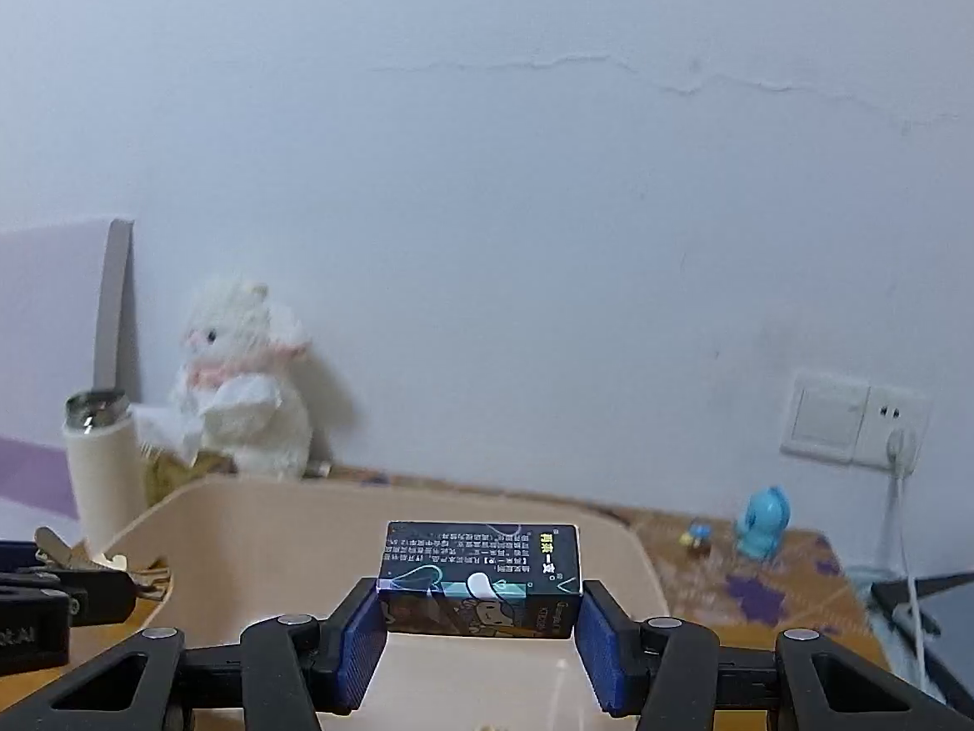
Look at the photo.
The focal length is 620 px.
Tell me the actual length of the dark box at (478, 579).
4.4 centimeters

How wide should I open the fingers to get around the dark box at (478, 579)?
2.6 centimeters

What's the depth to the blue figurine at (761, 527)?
56.5 centimeters

